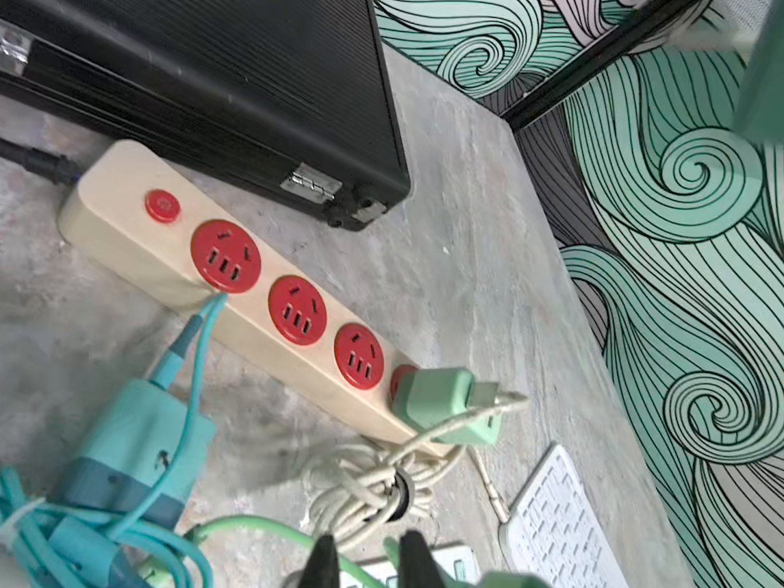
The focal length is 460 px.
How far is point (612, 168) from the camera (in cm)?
70.1
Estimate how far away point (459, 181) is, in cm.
52.8
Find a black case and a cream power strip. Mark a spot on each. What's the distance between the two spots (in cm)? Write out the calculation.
Black case: pixel (193, 20), depth ≈ 22.3 cm
Cream power strip: pixel (138, 217), depth ≈ 20.2 cm
Difference in the image plane ≈ 9.3 cm
Depth difference = 22.3 - 20.2 = 2.1 cm
Straight-line distance = √(difference in the image plane² + depth difference²) = √(9.3² + 2.1²) = 9.5 cm
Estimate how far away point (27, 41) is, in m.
0.181
